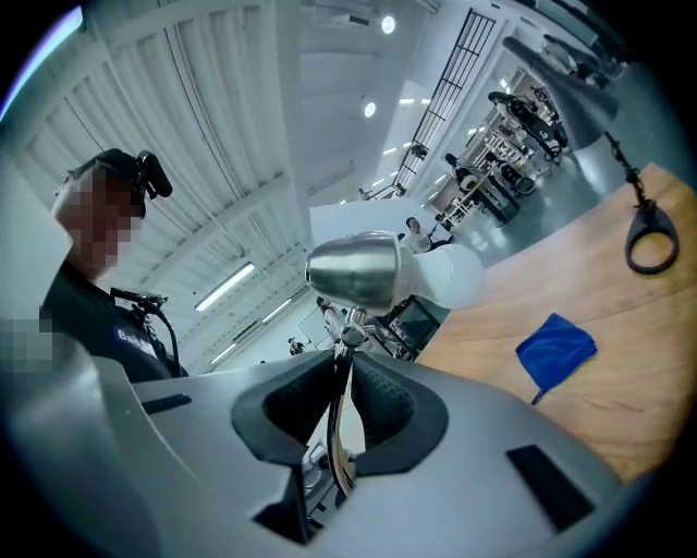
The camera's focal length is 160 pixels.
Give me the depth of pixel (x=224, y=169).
4.1 ft
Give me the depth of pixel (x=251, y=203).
5.5 ft
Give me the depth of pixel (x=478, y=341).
1.4 ft
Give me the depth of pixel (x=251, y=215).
6.6 ft
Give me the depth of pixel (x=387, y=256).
0.3 ft
